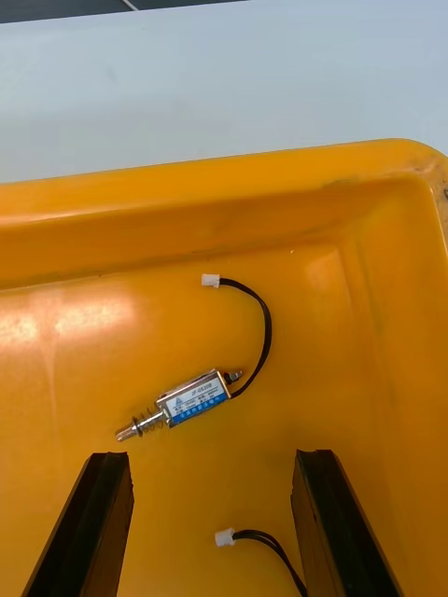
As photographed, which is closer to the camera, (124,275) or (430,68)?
(124,275)

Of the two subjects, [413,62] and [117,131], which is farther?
[413,62]

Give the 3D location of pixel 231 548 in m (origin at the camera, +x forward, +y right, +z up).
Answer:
(0.166, 0.007, -0.119)

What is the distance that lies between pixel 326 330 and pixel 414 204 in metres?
0.076

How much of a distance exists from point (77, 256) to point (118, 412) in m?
0.074

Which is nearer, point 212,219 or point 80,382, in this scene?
point 212,219

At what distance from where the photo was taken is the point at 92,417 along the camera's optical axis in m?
0.169

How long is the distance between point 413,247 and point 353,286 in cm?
4.8

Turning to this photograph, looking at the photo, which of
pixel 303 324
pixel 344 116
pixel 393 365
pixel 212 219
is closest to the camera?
pixel 212 219

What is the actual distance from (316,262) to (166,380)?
0.096 meters

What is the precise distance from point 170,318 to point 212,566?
0.114 meters

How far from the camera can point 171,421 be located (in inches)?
6.28

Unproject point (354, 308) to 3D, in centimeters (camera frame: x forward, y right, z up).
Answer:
(18.6, 7.1, -1.0)

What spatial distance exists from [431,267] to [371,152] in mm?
46

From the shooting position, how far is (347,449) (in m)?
0.179

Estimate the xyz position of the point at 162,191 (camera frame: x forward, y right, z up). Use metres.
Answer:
(0.117, -0.017, 0.031)

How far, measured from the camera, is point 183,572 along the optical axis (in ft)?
0.534

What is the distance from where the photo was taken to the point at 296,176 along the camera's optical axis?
0.401ft

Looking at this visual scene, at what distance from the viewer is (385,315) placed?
162 millimetres

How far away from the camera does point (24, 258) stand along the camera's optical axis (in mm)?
142

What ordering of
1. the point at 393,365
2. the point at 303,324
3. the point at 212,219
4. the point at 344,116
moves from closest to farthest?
1. the point at 212,219
2. the point at 393,365
3. the point at 303,324
4. the point at 344,116

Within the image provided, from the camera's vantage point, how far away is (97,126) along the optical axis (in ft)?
0.627

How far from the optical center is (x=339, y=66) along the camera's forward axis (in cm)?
21.3
